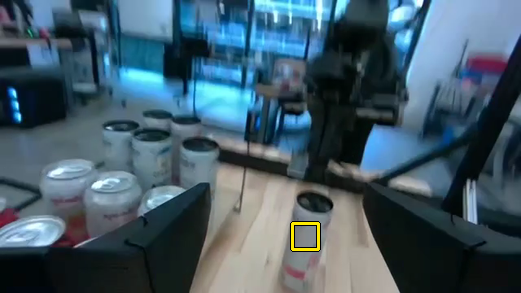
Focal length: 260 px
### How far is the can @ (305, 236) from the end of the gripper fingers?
11.3 inches from the fingertips.

